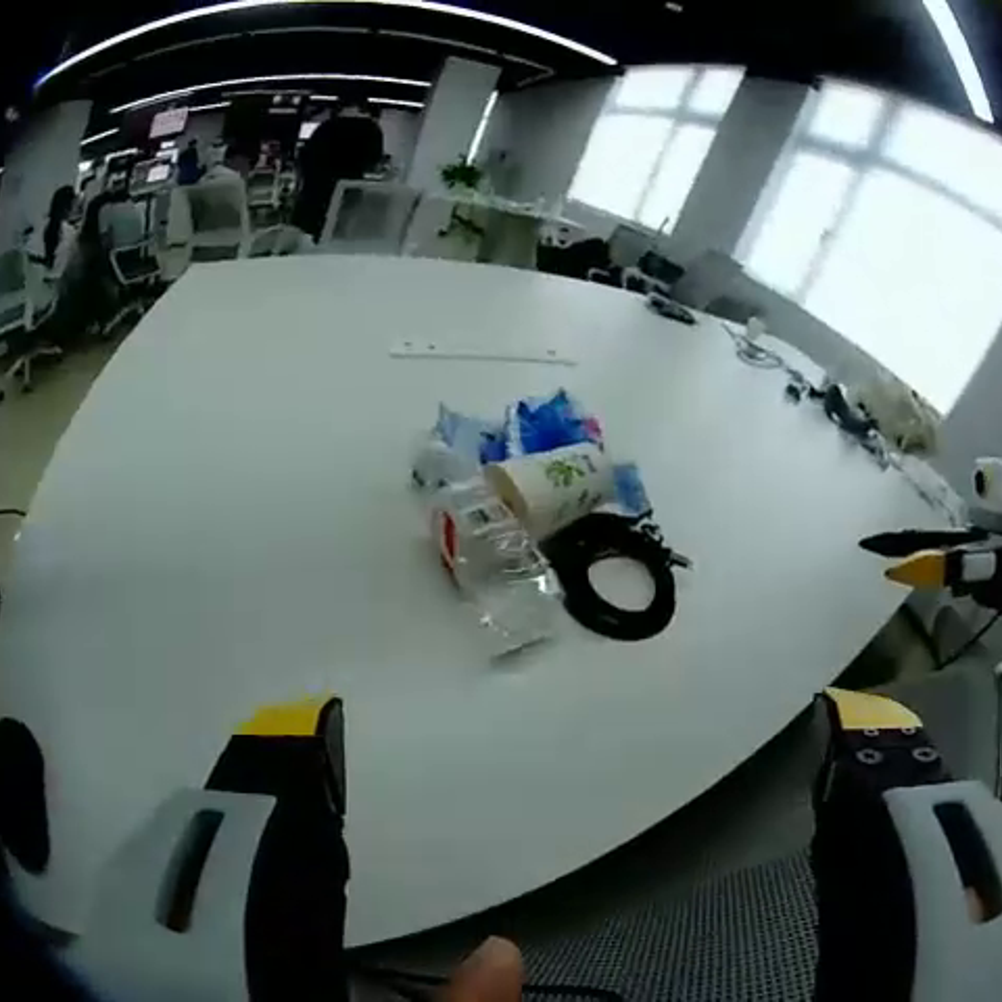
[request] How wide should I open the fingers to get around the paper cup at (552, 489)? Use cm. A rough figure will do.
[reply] ~5 cm
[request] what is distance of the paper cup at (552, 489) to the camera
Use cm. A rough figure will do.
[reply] ~31 cm
